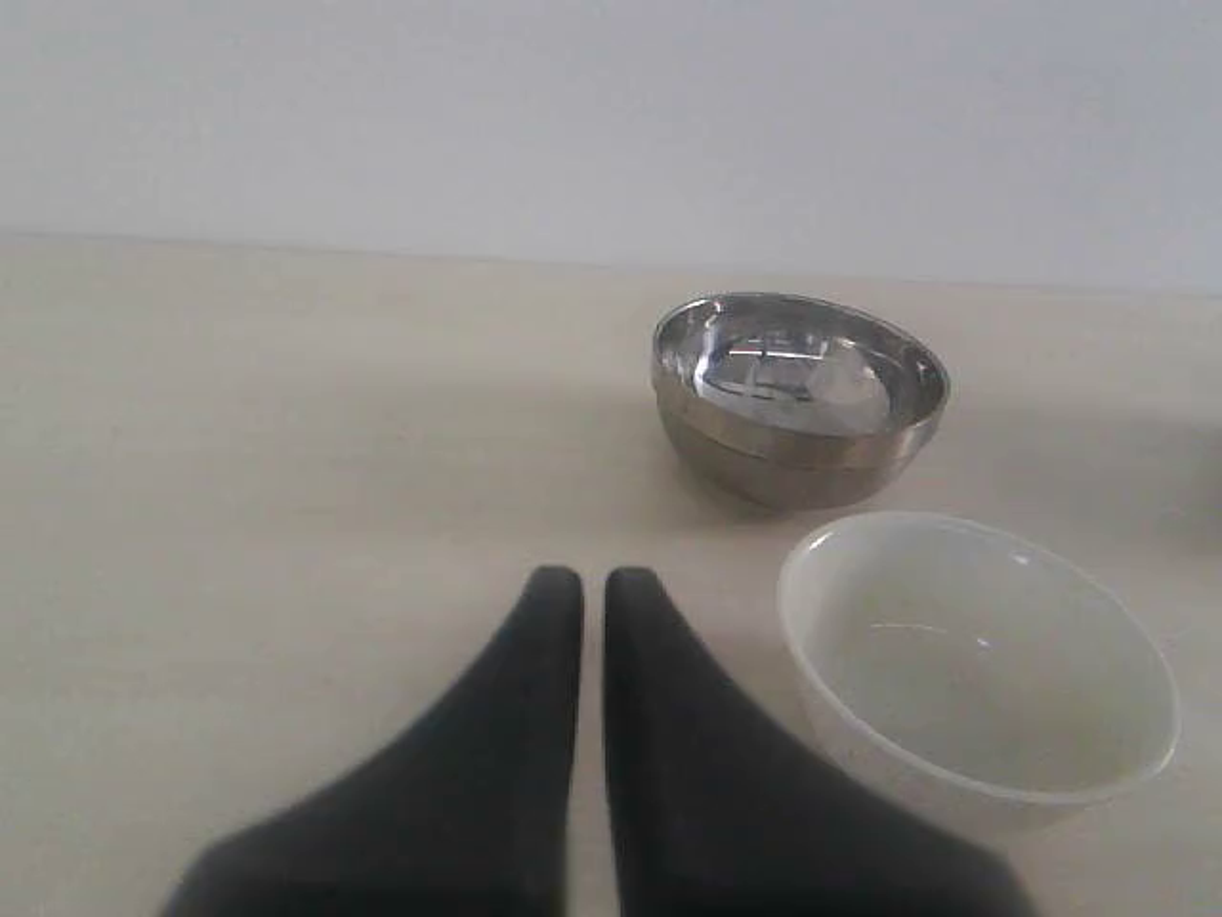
The true width of the white bowl at pixel (982, 682) is 119 mm.
As for the steel bowl at pixel (795, 400) and the white bowl at pixel (982, 682), the farther away is the steel bowl.
Width-wise, the steel bowl at pixel (795, 400) comes in at 132 mm.
